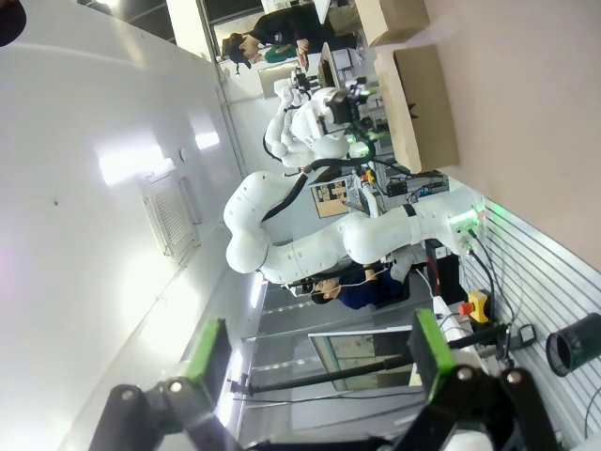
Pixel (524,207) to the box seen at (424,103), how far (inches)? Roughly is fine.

11

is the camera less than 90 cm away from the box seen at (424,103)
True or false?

true

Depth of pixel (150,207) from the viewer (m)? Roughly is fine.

2.73

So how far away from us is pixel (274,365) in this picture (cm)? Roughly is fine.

370

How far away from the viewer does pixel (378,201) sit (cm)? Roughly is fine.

247

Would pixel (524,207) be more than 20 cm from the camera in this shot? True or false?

true

